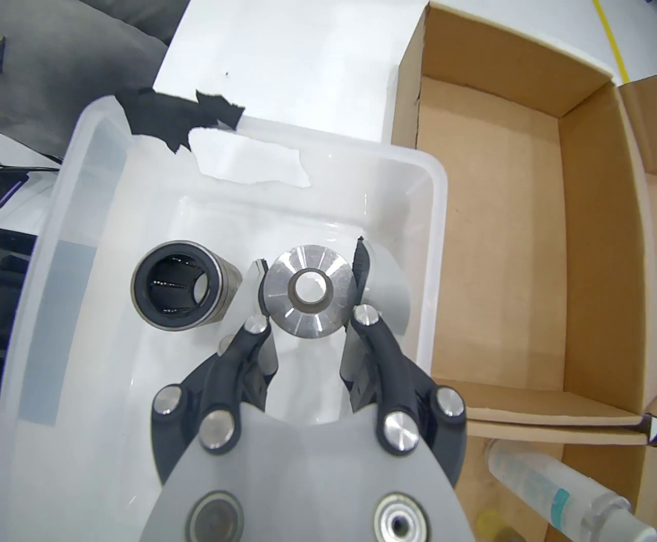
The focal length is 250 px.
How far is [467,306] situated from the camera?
220 millimetres

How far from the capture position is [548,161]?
253mm

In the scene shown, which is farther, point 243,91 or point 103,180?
point 243,91

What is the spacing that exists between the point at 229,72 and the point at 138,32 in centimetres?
22.5

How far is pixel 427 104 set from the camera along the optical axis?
0.819 ft

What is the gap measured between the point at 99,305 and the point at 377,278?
0.742 feet

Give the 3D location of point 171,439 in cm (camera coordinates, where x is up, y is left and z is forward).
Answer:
(-4.6, 3.9, 6.1)

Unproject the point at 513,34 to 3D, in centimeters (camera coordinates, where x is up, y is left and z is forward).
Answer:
(20.5, -17.6, 19.5)

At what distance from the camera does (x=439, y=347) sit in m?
0.21

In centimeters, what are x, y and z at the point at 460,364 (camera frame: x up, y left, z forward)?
(-9.1, -12.5, 21.1)

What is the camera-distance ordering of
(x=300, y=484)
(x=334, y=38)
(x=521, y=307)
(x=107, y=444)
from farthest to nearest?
(x=334, y=38) > (x=521, y=307) > (x=107, y=444) > (x=300, y=484)

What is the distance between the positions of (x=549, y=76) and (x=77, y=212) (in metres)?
0.41

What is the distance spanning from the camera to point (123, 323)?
0.639 feet

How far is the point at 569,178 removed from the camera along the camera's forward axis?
9.66 inches

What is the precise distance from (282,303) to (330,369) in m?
0.13

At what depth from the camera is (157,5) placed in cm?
32.6

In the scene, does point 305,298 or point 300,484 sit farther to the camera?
point 305,298

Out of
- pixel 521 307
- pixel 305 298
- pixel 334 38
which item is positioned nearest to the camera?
pixel 305 298

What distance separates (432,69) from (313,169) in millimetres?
213

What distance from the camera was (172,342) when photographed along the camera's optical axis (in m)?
0.20

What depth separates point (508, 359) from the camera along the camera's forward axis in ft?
0.71
